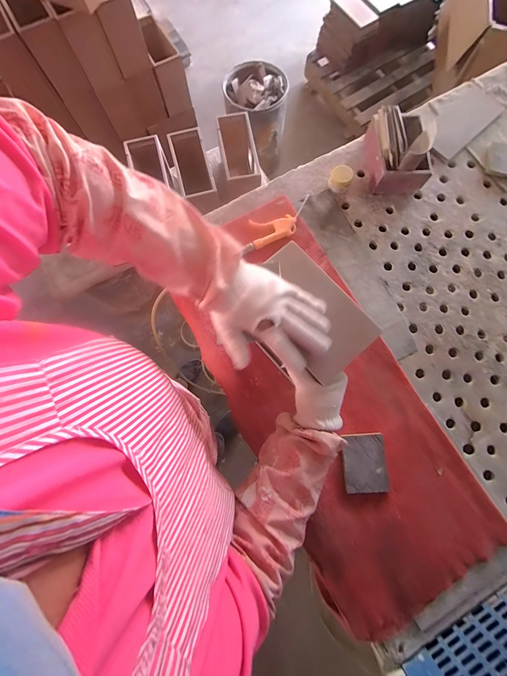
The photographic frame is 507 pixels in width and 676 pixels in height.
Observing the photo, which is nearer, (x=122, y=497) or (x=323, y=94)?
(x=122, y=497)

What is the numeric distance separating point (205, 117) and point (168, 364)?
1.437 m

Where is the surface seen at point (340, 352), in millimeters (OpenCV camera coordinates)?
(122, 21, 356)

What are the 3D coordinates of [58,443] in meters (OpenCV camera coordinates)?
(-0.127, 0.069, 0.166)

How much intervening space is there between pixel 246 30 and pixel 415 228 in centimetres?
219.8

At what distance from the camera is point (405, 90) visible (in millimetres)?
1524

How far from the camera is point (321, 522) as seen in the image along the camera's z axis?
56.1cm

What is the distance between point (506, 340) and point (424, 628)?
26.77 inches

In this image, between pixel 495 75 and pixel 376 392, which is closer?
pixel 376 392

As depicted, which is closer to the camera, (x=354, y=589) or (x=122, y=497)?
(x=122, y=497)

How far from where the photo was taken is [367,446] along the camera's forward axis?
57.8 centimetres

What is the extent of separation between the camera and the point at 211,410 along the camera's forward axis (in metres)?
1.291

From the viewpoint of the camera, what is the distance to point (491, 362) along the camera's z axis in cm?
64.4

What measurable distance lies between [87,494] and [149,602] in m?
0.092

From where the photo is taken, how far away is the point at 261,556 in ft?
1.020

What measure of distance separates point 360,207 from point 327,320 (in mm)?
531

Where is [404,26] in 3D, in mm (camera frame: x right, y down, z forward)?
(853, -1757, 1434)

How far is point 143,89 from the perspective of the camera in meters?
1.047

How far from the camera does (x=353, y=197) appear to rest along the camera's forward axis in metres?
0.720

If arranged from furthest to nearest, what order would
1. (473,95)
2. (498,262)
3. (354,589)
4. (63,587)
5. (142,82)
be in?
(142,82) → (473,95) → (498,262) → (354,589) → (63,587)

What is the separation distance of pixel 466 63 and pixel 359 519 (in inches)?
77.80

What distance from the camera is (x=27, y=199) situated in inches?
7.80

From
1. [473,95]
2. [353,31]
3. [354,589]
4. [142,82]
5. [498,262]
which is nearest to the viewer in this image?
[354,589]
